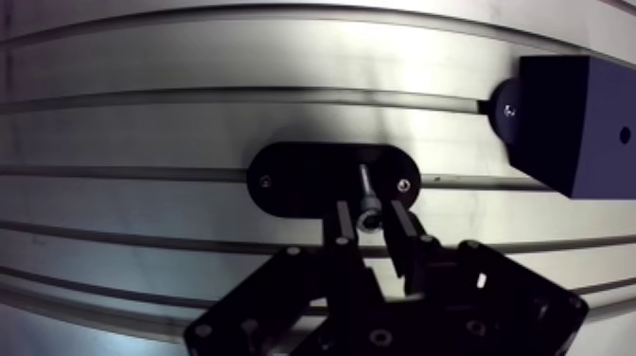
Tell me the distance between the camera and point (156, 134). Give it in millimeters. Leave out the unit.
215
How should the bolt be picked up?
Line the fingers up on either side of the bolt, close them gently, and pull it straight out without tilting it.
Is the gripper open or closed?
The gripper is partly open, with a gap between its fingers.
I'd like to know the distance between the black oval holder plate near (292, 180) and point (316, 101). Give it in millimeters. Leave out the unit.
49
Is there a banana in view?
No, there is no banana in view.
